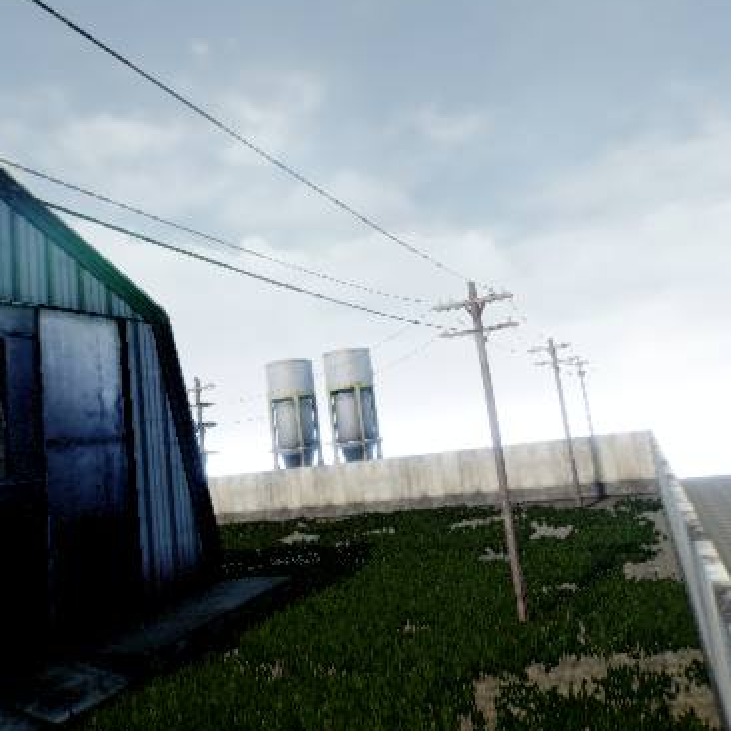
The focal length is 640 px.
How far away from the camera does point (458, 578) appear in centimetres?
2341

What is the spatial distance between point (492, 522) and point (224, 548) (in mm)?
15192

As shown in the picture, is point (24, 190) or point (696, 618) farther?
point (24, 190)

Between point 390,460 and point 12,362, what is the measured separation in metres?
29.4

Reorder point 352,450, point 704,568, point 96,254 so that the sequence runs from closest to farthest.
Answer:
point 704,568, point 96,254, point 352,450

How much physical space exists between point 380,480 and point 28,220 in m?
30.3

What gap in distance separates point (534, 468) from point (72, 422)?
2902cm

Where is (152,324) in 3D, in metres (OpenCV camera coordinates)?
(-8.43, -1.67, 25.33)

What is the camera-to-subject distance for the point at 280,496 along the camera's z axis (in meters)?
48.3

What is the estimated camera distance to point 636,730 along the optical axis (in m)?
11.4

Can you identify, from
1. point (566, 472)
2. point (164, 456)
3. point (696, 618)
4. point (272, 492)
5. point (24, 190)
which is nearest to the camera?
point (696, 618)

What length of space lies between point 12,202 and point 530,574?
21.5 meters

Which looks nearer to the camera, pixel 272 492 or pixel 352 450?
pixel 272 492

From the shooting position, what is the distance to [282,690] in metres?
15.8

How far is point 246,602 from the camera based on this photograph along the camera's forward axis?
22869 millimetres

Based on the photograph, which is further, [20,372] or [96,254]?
[96,254]

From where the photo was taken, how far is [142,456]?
24.0 meters

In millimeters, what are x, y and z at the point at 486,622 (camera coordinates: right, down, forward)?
(3329, 7012, 18054)

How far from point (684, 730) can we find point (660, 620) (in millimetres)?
6161

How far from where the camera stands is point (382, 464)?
45.3m

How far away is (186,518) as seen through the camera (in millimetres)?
25775

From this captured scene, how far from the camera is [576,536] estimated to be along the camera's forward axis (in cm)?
2842

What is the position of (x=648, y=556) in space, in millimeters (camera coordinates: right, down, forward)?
(10358, 6929, 23865)
